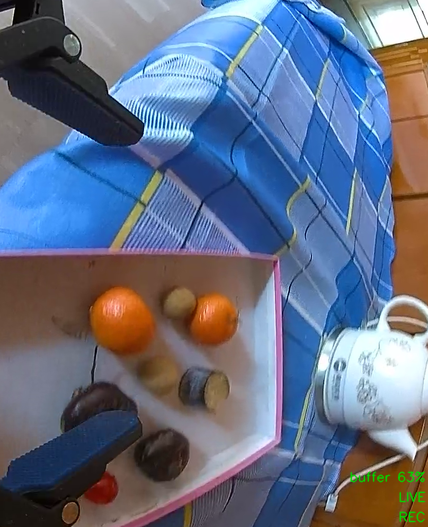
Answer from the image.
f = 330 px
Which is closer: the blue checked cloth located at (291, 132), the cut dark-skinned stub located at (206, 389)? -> The cut dark-skinned stub.
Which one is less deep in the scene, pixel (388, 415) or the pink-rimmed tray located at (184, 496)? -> The pink-rimmed tray located at (184, 496).
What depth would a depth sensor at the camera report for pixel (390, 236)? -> About 0.679 metres.
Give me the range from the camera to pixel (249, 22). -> About 0.360 metres.
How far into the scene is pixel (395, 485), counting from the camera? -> About 0.402 metres.
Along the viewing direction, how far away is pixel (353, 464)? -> About 0.475 metres.
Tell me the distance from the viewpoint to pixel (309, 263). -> About 0.377 metres.
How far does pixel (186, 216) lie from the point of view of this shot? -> About 0.261 metres.
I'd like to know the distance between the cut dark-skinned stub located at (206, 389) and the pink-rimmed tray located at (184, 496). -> About 0.092 metres.
